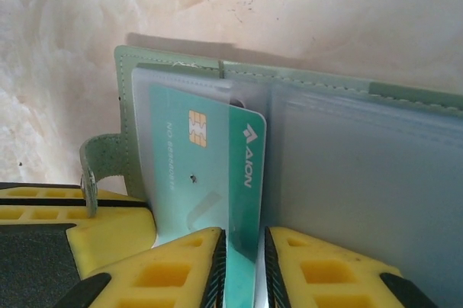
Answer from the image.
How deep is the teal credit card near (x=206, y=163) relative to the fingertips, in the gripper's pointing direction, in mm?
Around 18 millimeters forward.
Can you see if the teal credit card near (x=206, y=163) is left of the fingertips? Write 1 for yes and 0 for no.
1
